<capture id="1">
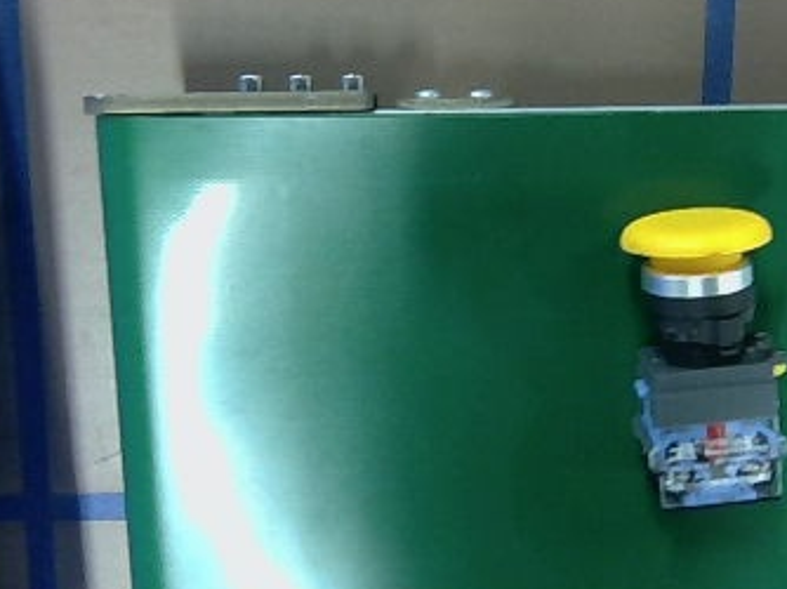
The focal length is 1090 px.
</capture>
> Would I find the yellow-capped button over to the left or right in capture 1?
Right
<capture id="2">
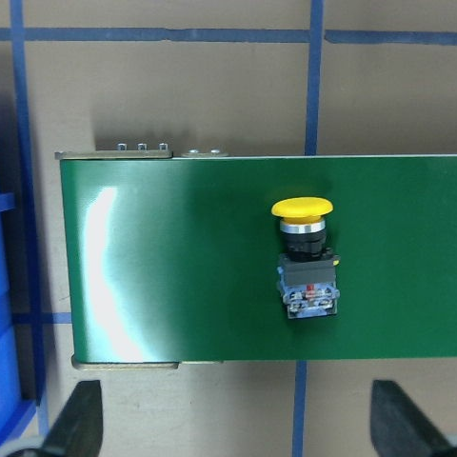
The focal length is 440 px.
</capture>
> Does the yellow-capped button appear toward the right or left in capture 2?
Right
